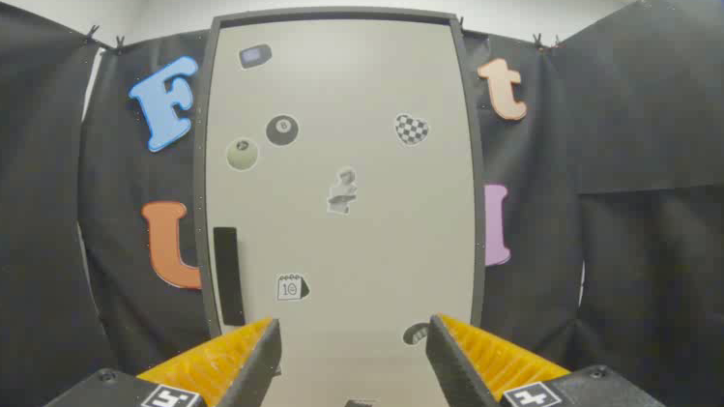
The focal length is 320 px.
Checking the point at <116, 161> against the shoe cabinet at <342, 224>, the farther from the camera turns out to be the point at <116, 161>.
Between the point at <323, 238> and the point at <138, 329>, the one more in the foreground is the point at <323, 238>.
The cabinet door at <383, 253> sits 391 mm from the camera.
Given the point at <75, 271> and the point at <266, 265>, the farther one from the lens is the point at <75, 271>.
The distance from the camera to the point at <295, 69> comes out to 387 mm.
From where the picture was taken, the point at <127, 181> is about 807 mm away.
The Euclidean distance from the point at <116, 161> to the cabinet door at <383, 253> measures 953 mm.
